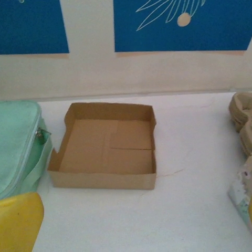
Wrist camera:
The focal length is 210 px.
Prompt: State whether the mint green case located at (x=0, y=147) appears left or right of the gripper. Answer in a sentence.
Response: The answer is left.

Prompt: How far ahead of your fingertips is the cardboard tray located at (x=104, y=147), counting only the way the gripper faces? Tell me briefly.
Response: Still 0.352 metres.

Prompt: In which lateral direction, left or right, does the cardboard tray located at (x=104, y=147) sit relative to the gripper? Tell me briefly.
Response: Left, that's it.

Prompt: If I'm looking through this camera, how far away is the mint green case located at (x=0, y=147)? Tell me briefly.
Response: Around 0.374 metres.

